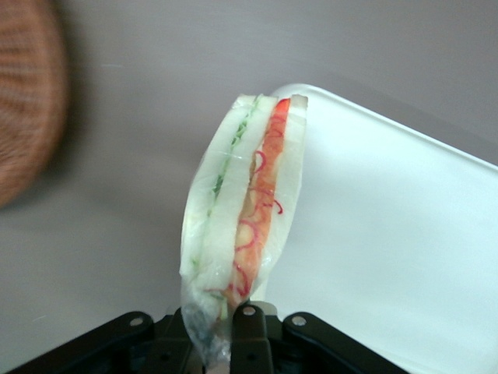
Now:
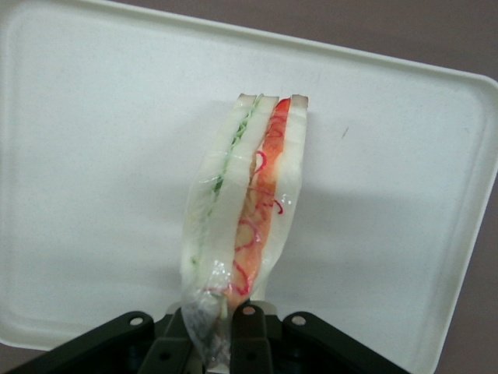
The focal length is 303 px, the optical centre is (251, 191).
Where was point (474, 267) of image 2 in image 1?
out of view
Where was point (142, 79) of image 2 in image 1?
[357, 156]
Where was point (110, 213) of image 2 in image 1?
[301, 238]
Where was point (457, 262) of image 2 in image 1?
out of view
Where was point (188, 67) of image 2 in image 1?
[392, 155]
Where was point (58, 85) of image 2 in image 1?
hidden
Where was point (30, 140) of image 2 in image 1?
hidden
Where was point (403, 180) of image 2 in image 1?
out of view
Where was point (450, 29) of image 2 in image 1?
out of view
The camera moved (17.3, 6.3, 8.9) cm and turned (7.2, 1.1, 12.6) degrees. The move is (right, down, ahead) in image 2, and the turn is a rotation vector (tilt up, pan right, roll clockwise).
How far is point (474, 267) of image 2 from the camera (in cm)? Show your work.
In image 1: out of view, so can't triangulate
Depth by eye ≈ 25.1 cm
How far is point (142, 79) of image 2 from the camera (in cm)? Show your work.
In image 1: (357, 156)
Lens distortion: small
Corrected for the turn = (357, 156) rotated by (-7.2, -1.1, -12.6) degrees = (344, 173)
Parallax in x = 344 − 142 = 202 px
Pixels from centre = 344 − 251 = 93 px
Depth = (focal length × move right − pixels from centre × move ahead) ÷ parallax = (303 × 17.3 − 93 × 8.9) ÷ 202 = (5241.9 − 827.7) ÷ 202 = 4414.2 ÷ 202 = 21.9 cm
